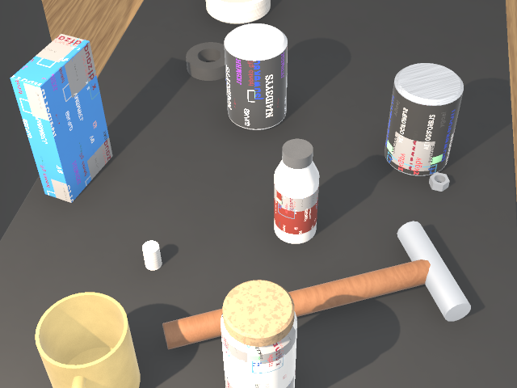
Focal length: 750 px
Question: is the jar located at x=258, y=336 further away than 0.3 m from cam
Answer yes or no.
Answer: yes

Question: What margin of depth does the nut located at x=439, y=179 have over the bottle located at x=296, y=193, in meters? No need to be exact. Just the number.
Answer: 0.11

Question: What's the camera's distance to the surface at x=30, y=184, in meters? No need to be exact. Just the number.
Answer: 1.64

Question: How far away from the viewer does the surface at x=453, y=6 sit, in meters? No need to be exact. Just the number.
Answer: 1.12

